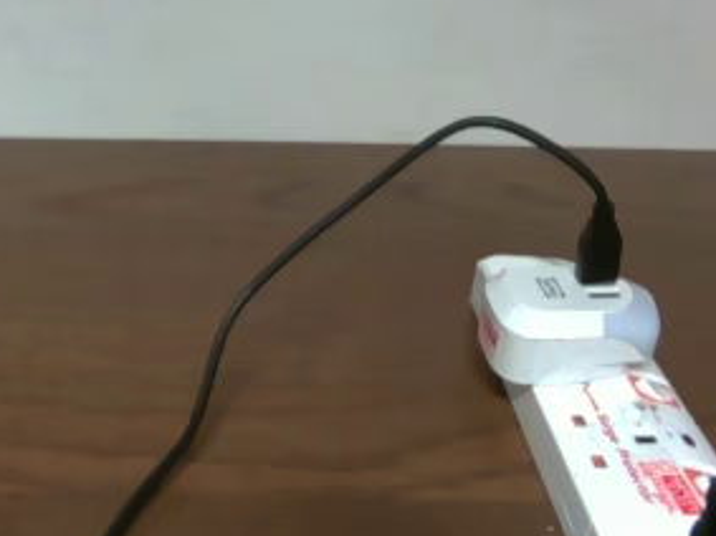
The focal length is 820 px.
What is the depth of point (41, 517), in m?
0.308
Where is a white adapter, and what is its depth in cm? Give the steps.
Pixel: (628, 461)
Edge pixels: (543, 472), (687, 410)
Span in the image = √((687 − 543)² + (472 − 410)²) = 157 px
True span ≈ 6.0 cm
Distance from the camera = focal length × true span ÷ span in the image = 820 × 6.0 ÷ 157 = 31.3 cm
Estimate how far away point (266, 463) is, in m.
0.332
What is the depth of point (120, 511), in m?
0.310
